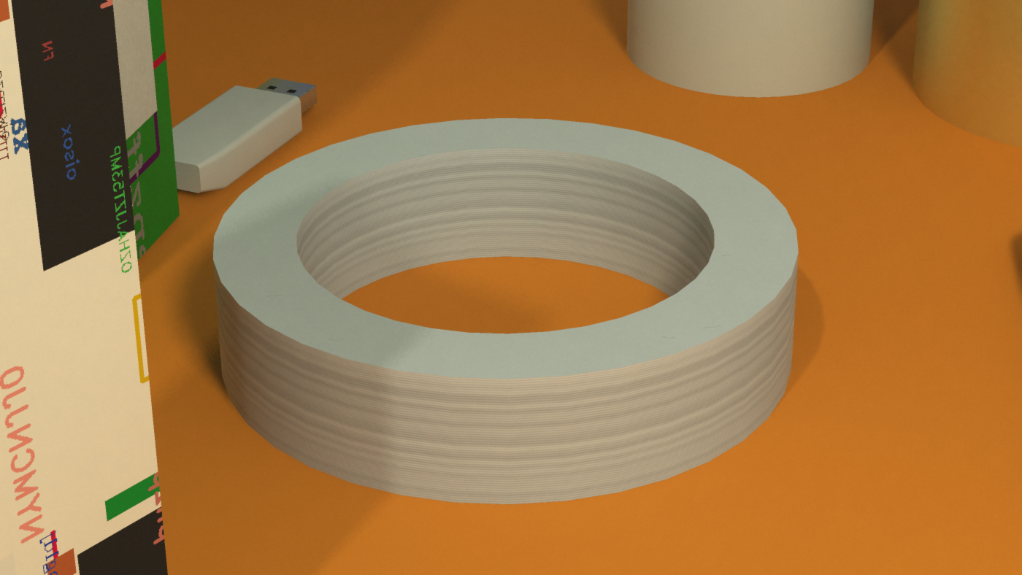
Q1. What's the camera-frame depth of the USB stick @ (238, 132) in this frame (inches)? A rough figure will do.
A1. 19 inches

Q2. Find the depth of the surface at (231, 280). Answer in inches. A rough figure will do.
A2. 15 inches

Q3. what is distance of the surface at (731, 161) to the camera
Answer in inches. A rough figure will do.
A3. 19 inches

